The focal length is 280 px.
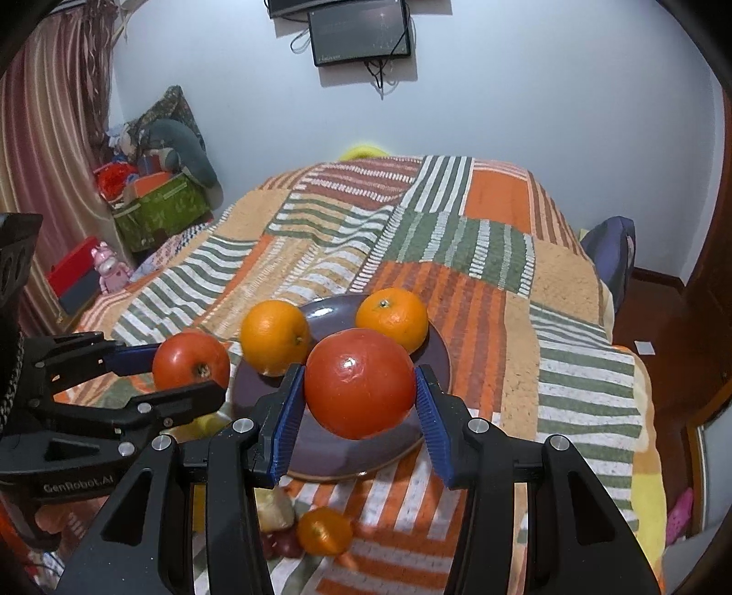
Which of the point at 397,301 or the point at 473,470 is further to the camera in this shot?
the point at 397,301

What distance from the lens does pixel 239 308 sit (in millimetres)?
336

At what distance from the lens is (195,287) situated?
1.273ft

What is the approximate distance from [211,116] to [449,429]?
5.515 feet

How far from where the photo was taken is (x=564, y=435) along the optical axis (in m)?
0.16

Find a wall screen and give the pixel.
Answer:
[361, 32]

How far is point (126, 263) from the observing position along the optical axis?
1.25 meters

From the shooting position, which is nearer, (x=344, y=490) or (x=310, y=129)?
(x=344, y=490)

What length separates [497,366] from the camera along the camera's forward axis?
22.3cm

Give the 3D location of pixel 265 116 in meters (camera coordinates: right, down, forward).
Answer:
(-0.446, -0.903, 1.098)

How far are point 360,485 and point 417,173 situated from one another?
51.0cm

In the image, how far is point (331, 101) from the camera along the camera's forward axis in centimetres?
100.7

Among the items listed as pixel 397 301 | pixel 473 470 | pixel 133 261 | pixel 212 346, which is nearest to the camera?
pixel 473 470

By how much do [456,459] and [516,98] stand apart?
1.29 metres

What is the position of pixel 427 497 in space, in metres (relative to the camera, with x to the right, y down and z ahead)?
(0.047, 0.131, 0.155)

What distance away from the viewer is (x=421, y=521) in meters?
0.14

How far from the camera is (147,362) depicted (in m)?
0.14

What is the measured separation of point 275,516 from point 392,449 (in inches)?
3.60
